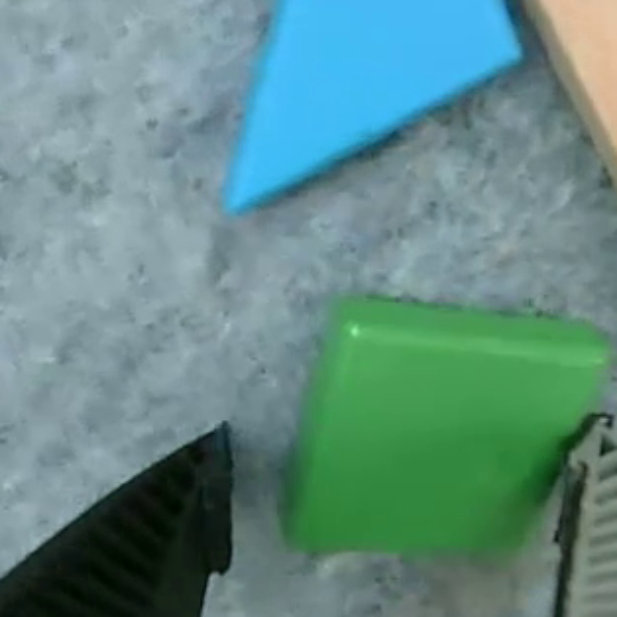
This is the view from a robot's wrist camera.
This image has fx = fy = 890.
- the green square est. width: 3.4 centimetres
- farther object (the small blue triangle | the green square): the green square
